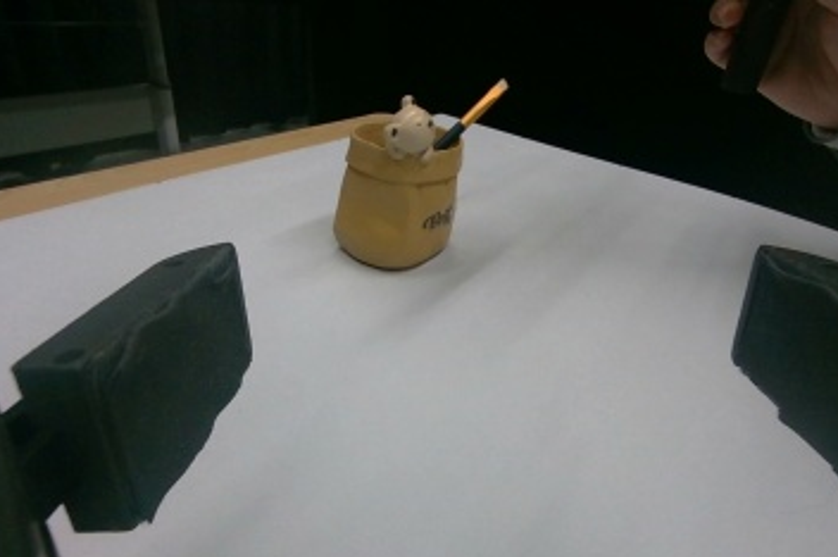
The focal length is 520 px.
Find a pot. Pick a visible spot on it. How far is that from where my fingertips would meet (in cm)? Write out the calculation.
Where the fingertips would meet: pixel (501, 315), depth ~ 11.2 cm
Pot: pixel (398, 201), depth ~ 31.3 cm
Forward = object depth - fingertip depth = 31.3 - 11.2 = 20.1 cm
Right of the fingertips ~ -4.3 cm
Down from the fingertips ~ -5.7 cm
Total distance = sqrt(forward**2 + right**2 + down**2) = sqrt(20.1**2 + (-4.3)**2 + (-5.7)**2) = 21.3 cm
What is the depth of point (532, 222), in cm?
43.5
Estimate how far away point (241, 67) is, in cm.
238.6
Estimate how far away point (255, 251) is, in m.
0.337
